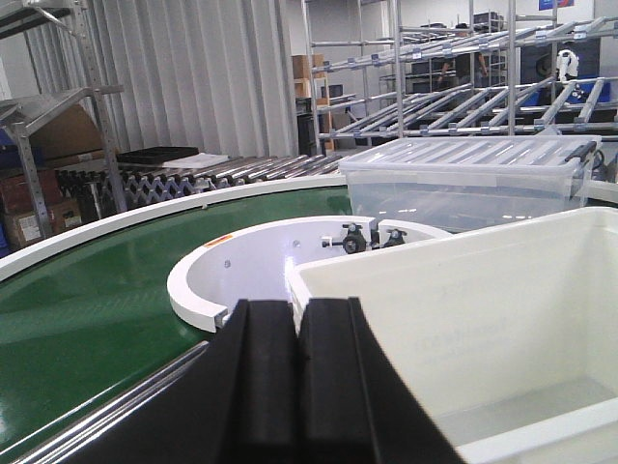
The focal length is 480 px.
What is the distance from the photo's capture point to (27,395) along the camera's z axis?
719 millimetres

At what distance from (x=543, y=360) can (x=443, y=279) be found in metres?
0.177

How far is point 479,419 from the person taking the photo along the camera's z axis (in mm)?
549

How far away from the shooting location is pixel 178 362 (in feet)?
2.496

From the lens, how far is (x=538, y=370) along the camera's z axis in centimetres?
57.9

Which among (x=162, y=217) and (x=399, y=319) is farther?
(x=162, y=217)

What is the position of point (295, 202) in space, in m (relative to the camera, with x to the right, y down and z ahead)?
(-0.004, -0.033, 1.628)

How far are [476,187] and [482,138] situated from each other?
355mm

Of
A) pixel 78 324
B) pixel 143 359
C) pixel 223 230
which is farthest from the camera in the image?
pixel 223 230

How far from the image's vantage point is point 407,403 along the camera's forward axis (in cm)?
8.5

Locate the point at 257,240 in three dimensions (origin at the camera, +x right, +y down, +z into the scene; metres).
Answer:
(-0.105, 0.074, 1.252)

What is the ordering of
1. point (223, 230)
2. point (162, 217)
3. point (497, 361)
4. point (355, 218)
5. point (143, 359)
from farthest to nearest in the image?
point (162, 217) > point (223, 230) > point (355, 218) > point (143, 359) > point (497, 361)

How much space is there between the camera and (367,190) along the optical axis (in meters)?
1.299

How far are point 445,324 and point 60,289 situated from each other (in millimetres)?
921

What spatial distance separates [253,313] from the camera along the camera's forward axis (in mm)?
115

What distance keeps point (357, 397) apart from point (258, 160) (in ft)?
8.953

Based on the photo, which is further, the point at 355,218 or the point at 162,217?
the point at 162,217

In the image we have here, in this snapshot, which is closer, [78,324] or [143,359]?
[143,359]

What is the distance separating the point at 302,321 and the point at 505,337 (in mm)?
526

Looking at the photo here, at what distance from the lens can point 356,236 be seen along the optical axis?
1.222m

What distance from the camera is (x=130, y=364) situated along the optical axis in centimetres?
77.2

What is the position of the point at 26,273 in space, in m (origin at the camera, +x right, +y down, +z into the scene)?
(-0.700, 0.157, 1.248)
